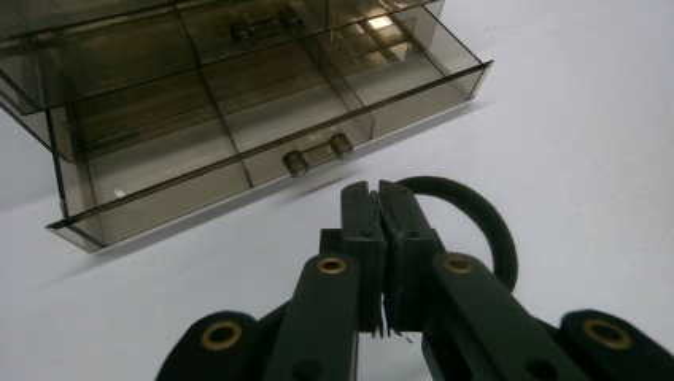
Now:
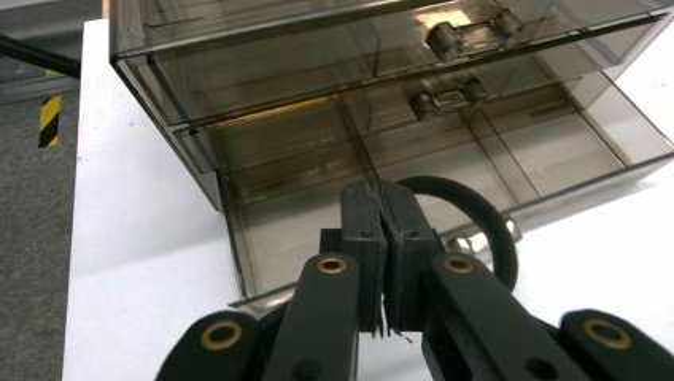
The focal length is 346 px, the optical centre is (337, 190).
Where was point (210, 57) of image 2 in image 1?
out of view
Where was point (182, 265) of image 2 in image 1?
[23, 218]
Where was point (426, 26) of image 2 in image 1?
out of view
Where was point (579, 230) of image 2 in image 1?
[418, 147]
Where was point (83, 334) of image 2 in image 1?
out of view
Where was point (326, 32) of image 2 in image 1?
out of view
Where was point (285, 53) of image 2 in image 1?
out of view
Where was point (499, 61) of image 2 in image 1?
out of view
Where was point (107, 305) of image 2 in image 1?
out of view
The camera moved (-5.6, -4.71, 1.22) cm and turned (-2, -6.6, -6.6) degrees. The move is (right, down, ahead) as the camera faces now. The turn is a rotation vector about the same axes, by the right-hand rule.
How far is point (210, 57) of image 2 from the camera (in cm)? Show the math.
In image 1: out of view, so can't triangulate
Depth by eye ≈ 10.7 cm
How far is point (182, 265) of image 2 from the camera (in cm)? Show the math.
In image 1: (23, 218)
Lens distortion: small
With the camera's turn undone = (23, 218) rotated by (2, 6.6, 6.6) degrees = (89, 173)
Disparity in x = 89 − 182 = -93 px
Pixels from centre = 89 − 337 = -248 px
Depth = (focal length × move right − pixels from centre × move ahead) / disparity = (346 × (-5.6) − (-248) × 1.22) / (-93) = (-1937.6 − (-302.56)) / (-93) = -1635.04 / (-93) = 17.6 cm
